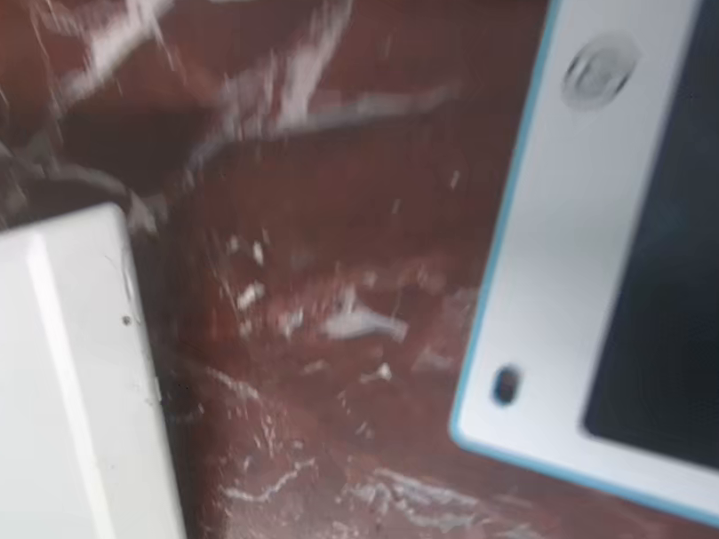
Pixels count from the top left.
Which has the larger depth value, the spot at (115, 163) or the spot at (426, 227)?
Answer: The spot at (115, 163)
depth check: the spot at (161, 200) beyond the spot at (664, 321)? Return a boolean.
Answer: True
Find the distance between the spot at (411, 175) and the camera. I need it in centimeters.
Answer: 19.7cm
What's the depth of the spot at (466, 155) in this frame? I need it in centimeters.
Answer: 19.3cm
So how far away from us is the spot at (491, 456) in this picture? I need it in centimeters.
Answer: 18.2cm
